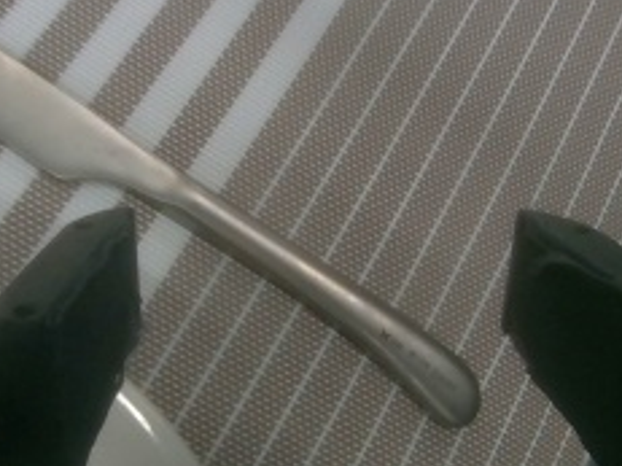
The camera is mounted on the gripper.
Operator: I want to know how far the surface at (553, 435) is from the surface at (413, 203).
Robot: roughly 0.088 m
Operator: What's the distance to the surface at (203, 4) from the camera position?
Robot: roughly 0.182 m
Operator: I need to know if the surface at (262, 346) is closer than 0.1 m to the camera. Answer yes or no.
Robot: no
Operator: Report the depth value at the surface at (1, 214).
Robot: roughly 0.159 m
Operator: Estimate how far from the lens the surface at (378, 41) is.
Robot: roughly 0.198 m
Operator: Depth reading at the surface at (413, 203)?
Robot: roughly 0.195 m
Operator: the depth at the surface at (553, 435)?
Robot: roughly 0.199 m
